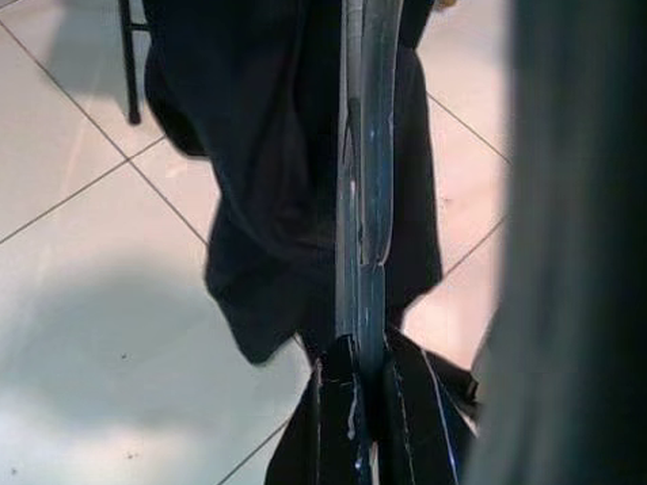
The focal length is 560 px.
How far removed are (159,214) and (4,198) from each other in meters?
0.240

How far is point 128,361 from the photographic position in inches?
30.49

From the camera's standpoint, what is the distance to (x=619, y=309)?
0.202 feet

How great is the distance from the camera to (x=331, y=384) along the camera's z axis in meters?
0.082

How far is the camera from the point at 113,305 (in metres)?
0.804

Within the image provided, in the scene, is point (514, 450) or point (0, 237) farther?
point (0, 237)

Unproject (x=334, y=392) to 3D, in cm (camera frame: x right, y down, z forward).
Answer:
(0.2, 2.2, 8.0)

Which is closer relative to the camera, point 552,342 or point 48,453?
point 552,342

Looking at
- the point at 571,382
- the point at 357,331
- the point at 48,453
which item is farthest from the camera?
the point at 48,453

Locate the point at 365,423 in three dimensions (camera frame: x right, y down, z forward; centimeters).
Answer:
(0.6, 2.6, 7.6)

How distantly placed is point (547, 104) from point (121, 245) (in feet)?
2.790

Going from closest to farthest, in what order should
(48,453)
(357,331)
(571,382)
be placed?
(571,382) → (357,331) → (48,453)

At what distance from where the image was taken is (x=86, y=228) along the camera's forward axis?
84.6cm

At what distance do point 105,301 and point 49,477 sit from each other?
0.818 ft

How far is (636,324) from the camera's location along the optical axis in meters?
0.061

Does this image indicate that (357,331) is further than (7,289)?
No

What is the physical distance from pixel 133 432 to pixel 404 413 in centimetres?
75.2

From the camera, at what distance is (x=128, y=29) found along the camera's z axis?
34.86 inches

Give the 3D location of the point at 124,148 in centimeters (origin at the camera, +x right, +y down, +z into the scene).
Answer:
(-33.2, -15.8, 90.7)

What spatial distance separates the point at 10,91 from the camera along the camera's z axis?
921 mm

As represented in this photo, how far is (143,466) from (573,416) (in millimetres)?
762

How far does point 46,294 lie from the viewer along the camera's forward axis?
799 mm

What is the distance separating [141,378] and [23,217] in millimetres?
320
